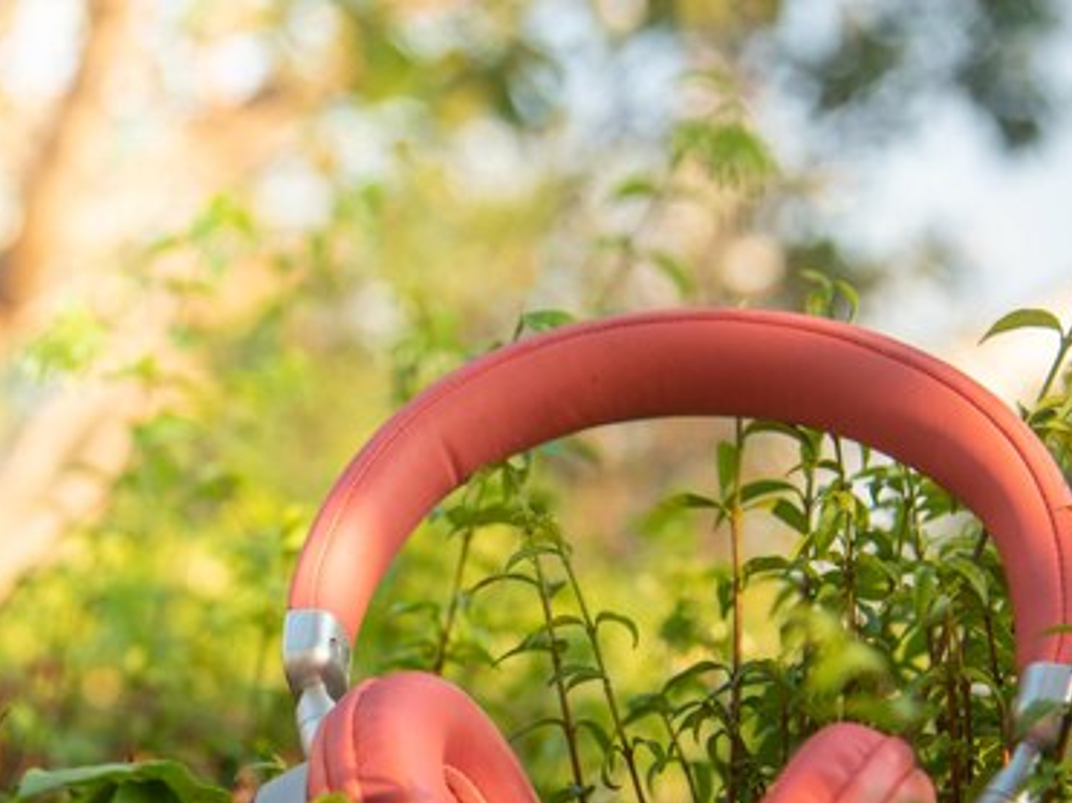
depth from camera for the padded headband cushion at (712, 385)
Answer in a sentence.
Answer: In this image, the depth of the padded headband cushion at (712, 385) is roughly 23.3 in.
